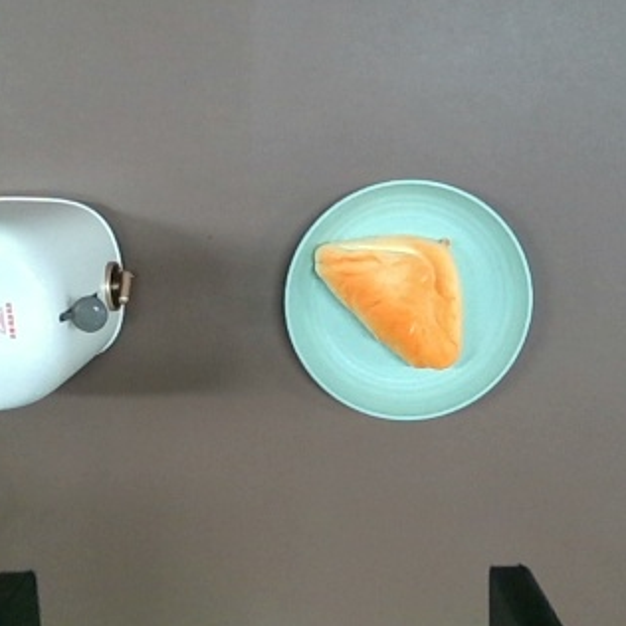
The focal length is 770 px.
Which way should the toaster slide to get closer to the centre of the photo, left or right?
Right

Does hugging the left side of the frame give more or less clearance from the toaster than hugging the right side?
Less

